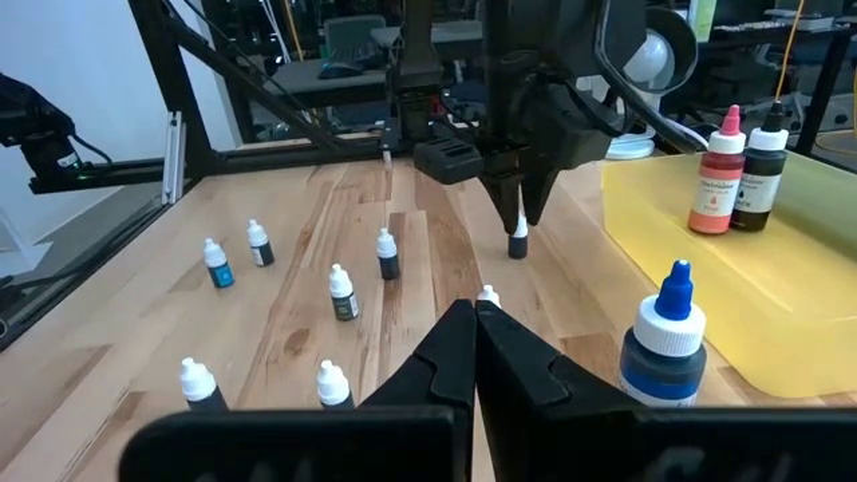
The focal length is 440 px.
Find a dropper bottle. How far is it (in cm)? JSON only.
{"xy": [766, 154], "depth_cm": 38.3}
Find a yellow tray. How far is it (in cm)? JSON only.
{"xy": [774, 275], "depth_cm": 35.8}
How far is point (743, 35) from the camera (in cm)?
214.3
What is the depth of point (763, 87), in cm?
327.6
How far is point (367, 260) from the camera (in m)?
0.442
